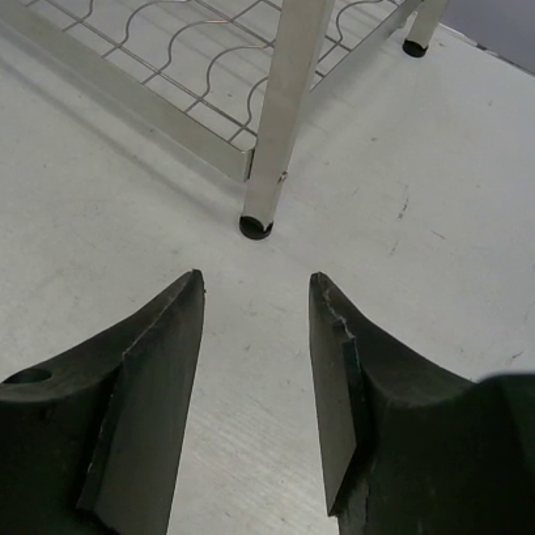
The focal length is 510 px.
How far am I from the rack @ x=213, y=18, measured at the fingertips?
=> Approx. 385 millimeters
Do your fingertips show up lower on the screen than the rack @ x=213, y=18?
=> Yes
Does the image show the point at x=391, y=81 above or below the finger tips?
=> Above
